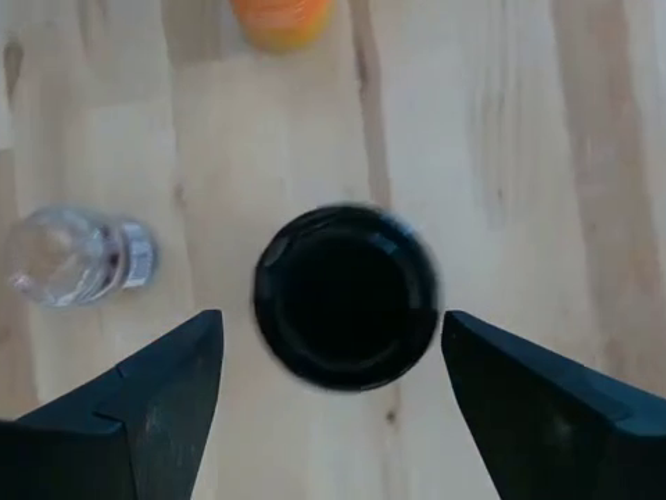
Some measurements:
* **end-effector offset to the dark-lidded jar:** right: 0 cm, then up: 1 cm, then back: 0 cm
